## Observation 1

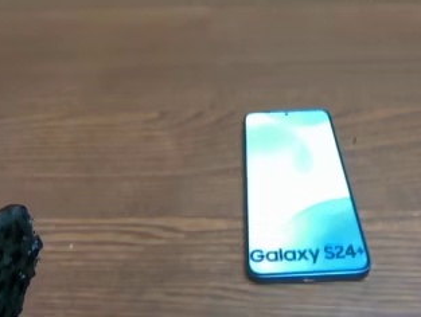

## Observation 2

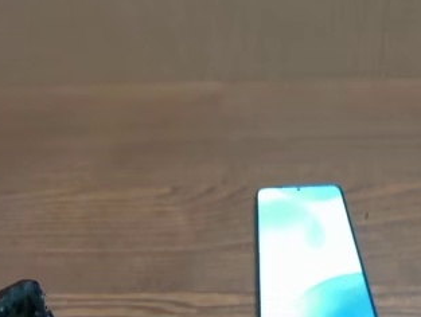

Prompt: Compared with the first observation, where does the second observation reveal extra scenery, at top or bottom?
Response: Top.

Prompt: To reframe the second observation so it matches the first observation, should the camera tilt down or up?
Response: Down.

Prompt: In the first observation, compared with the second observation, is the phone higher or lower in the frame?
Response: Higher.

